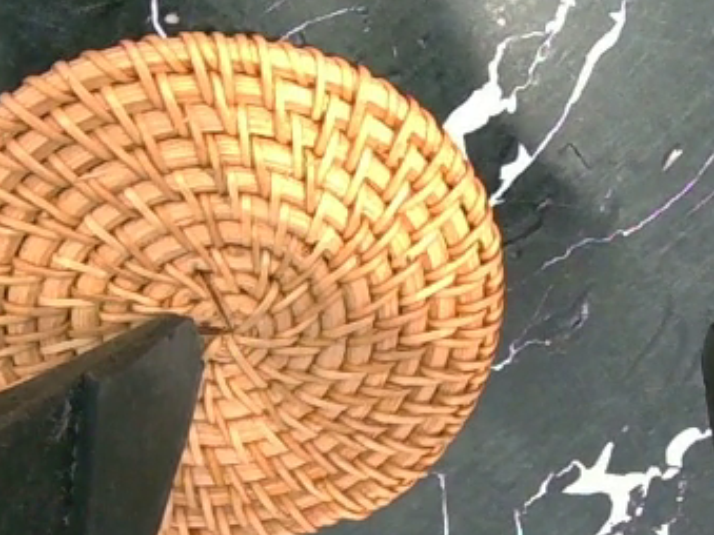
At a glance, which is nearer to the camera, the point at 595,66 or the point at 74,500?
the point at 74,500

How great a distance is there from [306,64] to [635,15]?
6.5 cm

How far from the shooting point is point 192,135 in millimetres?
126

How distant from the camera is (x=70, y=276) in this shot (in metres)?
0.14

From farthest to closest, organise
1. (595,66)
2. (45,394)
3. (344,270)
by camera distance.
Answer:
1. (595,66)
2. (344,270)
3. (45,394)

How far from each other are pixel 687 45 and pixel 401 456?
88 mm

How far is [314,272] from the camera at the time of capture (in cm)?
13.5

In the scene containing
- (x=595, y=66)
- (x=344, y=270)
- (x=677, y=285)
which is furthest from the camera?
(x=677, y=285)

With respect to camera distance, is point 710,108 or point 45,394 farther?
point 710,108

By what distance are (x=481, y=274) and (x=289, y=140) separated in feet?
0.11

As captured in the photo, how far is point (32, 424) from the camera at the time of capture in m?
0.10

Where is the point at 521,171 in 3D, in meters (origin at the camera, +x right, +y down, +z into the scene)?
(0.030, -0.017, 0.163)

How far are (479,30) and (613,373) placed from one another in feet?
0.25

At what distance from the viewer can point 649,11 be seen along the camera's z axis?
0.15 metres

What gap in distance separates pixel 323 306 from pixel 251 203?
1.9cm

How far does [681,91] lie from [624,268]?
36 mm

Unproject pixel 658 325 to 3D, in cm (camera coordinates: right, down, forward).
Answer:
(6.2, 1.2, 18.1)

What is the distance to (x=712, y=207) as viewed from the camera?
6.77 inches

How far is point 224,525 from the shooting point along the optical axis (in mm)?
156

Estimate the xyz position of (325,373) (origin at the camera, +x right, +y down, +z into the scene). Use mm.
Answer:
(-4, 16, 144)

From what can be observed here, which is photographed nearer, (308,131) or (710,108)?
(308,131)

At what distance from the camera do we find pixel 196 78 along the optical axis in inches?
4.86

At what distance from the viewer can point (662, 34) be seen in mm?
156
